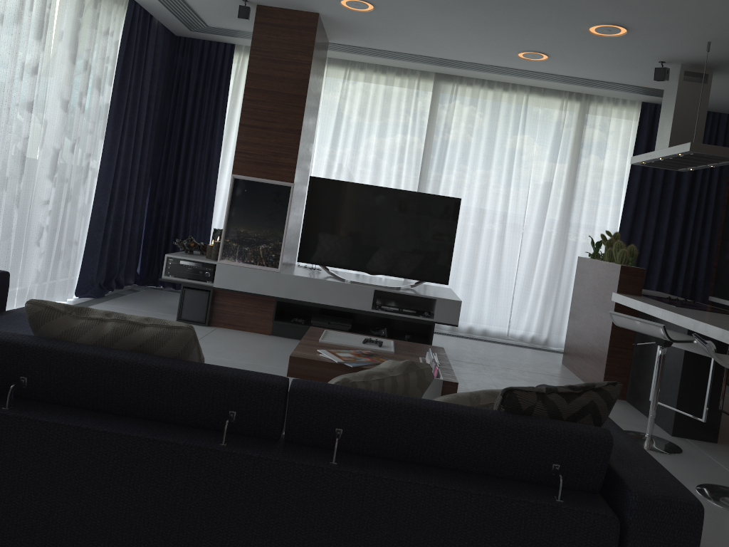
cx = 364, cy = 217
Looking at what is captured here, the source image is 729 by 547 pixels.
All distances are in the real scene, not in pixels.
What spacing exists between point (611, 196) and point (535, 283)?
115 cm

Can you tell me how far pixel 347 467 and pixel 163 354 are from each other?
557 mm

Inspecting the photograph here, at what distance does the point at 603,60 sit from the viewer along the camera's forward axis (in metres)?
5.03

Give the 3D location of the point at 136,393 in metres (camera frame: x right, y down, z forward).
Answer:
(-0.58, 0.45, 1.61)

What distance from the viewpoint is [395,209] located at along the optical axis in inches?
198

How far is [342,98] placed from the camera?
6.37 meters

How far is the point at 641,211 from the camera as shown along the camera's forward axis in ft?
20.4

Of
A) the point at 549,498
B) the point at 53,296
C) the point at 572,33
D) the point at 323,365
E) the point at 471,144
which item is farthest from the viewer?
the point at 471,144

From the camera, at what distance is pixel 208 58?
6.41 meters

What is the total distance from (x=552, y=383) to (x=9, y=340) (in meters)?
4.01

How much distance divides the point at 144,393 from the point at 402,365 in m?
0.71

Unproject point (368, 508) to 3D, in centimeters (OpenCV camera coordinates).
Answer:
(1, 70, 150)

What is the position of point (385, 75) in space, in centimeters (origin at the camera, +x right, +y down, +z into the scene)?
(21, -145, 644)

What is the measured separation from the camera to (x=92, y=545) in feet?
5.02

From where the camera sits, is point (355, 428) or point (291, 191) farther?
point (291, 191)

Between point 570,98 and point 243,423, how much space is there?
556 cm

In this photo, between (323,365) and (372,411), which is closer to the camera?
(372,411)

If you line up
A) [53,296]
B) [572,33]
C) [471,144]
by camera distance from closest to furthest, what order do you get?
[572,33], [53,296], [471,144]

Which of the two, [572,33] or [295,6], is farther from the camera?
[295,6]

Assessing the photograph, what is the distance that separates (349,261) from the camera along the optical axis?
5.06m

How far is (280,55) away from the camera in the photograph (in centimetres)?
493

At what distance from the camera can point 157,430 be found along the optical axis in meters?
1.57

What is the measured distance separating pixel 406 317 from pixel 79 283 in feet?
9.02
